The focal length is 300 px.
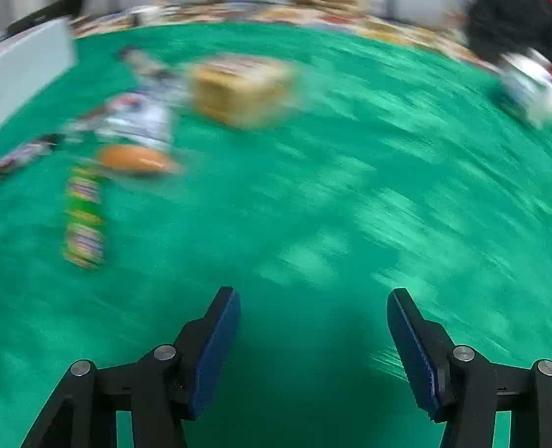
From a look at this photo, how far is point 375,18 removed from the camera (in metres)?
0.948

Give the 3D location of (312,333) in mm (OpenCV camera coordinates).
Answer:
(16, 52, 136)

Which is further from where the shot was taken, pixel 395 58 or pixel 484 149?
pixel 395 58

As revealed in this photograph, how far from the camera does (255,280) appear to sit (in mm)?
154

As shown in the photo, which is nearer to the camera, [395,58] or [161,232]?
[161,232]

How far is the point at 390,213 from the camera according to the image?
18.4 cm

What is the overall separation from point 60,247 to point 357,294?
0.186 meters

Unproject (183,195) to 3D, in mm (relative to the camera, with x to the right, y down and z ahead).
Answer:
(-61, -18, 192)

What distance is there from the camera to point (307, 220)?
18.0cm

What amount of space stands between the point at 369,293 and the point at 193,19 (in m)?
1.029

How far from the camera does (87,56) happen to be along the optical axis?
1.395 ft

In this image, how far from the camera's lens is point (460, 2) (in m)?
0.799

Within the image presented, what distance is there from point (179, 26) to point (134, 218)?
0.517 meters

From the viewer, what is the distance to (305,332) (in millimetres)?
137

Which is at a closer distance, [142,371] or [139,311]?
[142,371]

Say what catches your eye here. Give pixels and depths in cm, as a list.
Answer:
- dark bag [521, 22]: 62.4 cm
- tan block [241, 91]: 22.0 cm
- green packet [84, 216]: 15.8 cm

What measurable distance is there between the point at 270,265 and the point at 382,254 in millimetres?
63

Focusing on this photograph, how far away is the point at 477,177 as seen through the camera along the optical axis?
0.211 m
